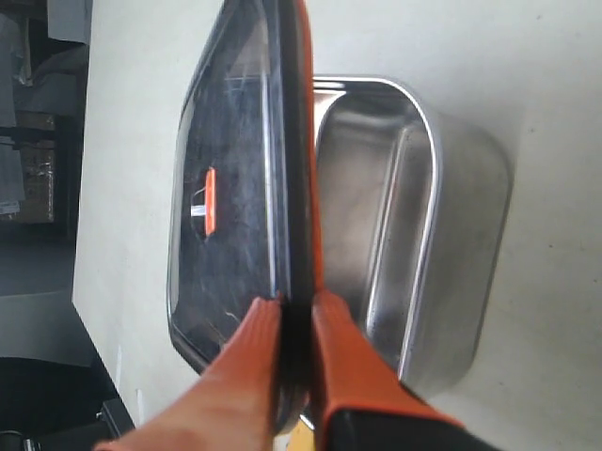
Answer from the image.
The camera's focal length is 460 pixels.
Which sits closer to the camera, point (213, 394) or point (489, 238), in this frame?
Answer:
point (213, 394)
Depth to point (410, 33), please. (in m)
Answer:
0.244 m
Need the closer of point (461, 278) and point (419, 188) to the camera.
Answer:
point (461, 278)
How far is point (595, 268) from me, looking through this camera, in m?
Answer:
0.168 m
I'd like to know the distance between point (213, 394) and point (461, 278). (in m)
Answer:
0.133 m
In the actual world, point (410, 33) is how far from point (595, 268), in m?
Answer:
0.144 m
